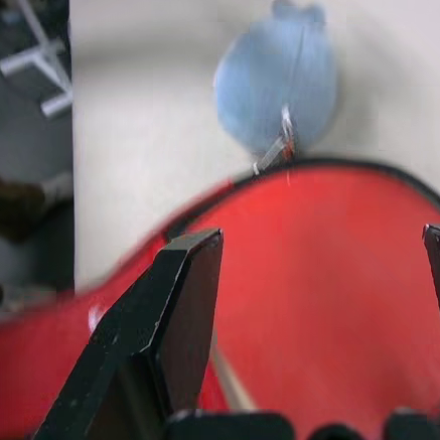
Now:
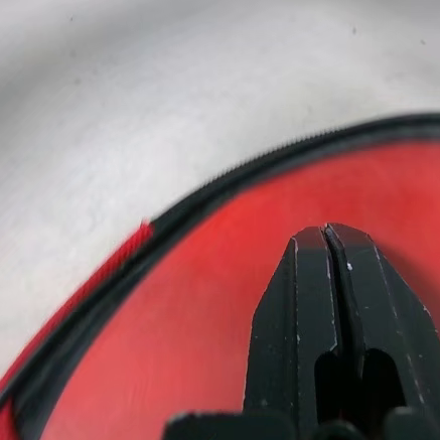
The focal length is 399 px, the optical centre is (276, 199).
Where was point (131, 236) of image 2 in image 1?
[217, 191]
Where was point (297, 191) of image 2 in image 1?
[302, 192]
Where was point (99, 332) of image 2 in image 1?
[194, 227]
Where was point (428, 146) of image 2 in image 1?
[378, 189]
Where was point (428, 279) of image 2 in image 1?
[347, 247]
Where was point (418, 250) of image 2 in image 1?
[350, 235]
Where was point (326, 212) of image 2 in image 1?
[313, 206]
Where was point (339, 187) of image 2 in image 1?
[324, 196]
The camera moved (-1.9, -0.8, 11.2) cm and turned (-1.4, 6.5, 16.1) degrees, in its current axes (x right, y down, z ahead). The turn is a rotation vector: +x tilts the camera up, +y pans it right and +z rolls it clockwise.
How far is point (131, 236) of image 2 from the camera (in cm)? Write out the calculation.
Match in image 1: (217, 191)
Lens distortion: small
With the camera's turn undone = (217, 191) rotated by (1.4, -6.5, -16.1) degrees = (169, 205)
Parallax in x = 169 - 131 = 38 px
Pixels from centre = 169 - 276 = -107 px
Depth = (focal length * move right - pixels from centre * move ahead) / parallax = (399 * (-1.9) - (-107) * 11.2) / 38 = (-758.1 - (-1198.4)) / 38 = 440.3 / 38 = 11.6 cm
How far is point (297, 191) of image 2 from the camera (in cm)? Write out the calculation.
Match in image 1: (302, 192)
Lens distortion: small
With the camera's turn undone = (302, 192) rotated by (1.4, -6.5, -16.1) degrees = (253, 182)
Parallax in x = 253 - 297 = -44 px
Pixels from centre = 253 - 276 = -23 px
Depth = (focal length * move right - pixels from centre * move ahead) / parallax = (399 * (-1.9) - (-23) * 11.2) / (-44) = (-758.1 - (-257.6)) / (-44) = -500.5 / (-44) = 11.4 cm
